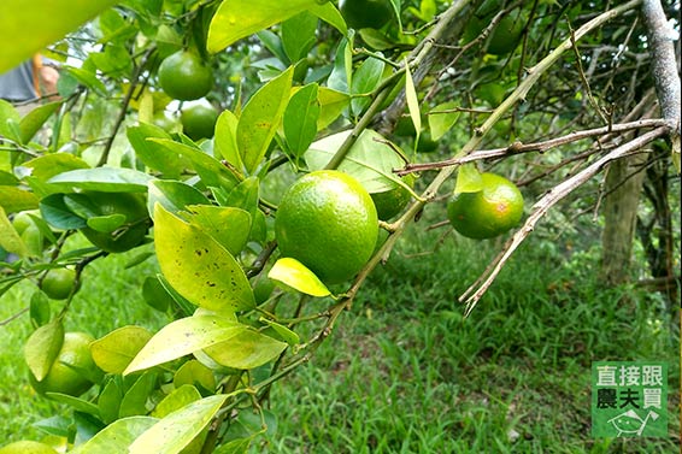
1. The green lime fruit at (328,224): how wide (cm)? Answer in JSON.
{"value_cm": 5.5}
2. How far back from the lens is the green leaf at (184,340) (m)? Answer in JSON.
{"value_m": 0.421}
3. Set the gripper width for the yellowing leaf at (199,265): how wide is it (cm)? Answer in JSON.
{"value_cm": 3.1}
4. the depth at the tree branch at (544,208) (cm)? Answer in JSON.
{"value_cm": 49.9}
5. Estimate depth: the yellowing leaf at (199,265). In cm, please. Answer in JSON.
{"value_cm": 43.1}
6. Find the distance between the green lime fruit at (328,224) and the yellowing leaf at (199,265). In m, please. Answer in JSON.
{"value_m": 0.073}
